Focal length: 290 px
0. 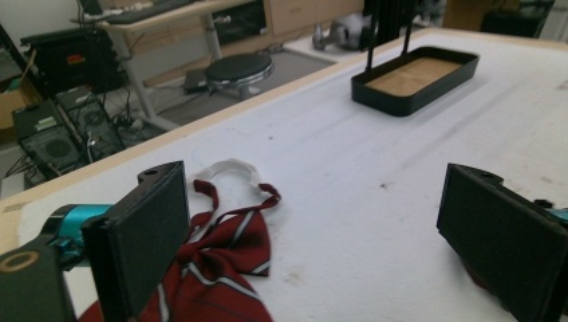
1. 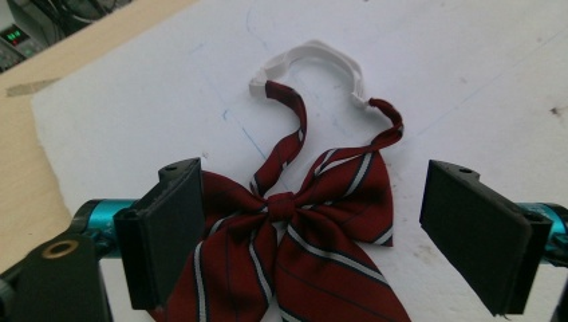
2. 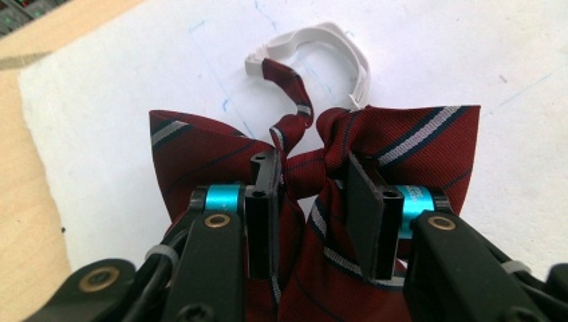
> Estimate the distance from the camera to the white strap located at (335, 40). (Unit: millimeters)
190 mm
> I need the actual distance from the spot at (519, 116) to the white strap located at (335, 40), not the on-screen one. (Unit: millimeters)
116 mm
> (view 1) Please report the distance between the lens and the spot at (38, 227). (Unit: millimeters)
201 mm
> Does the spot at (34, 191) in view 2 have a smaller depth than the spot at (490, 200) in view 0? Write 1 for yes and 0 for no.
0
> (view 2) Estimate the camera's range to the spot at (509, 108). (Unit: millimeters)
165 mm
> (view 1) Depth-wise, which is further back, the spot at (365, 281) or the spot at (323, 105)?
the spot at (323, 105)
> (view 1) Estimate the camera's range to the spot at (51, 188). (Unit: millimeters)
208 mm
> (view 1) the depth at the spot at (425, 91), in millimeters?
200 mm
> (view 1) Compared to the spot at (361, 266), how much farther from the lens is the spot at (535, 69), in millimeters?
40 mm
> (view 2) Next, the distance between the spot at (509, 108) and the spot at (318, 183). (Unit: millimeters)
134 mm
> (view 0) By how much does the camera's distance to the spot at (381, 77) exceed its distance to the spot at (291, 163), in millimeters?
134 mm
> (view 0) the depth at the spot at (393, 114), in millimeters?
382 mm
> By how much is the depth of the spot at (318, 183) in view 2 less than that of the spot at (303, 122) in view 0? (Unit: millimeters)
286 mm
